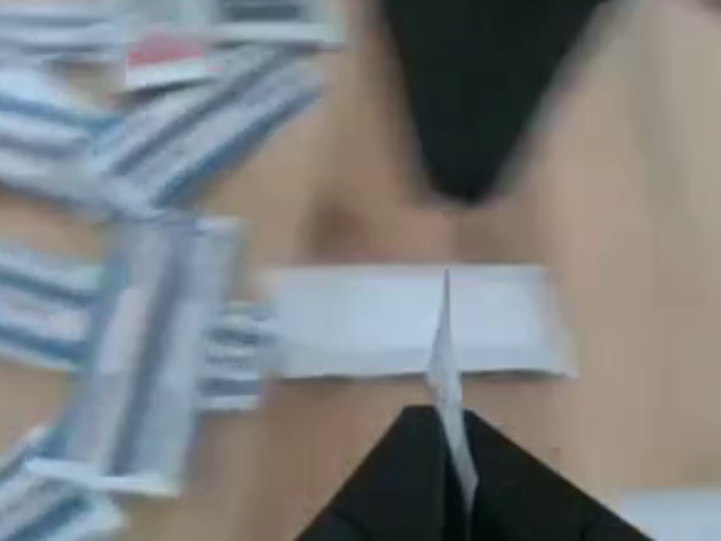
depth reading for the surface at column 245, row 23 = 0.290m
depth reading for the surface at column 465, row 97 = 0.114m
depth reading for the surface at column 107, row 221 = 0.228m
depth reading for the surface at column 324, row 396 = 0.210m
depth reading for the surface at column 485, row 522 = 0.077m
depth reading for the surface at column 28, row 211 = 0.226m
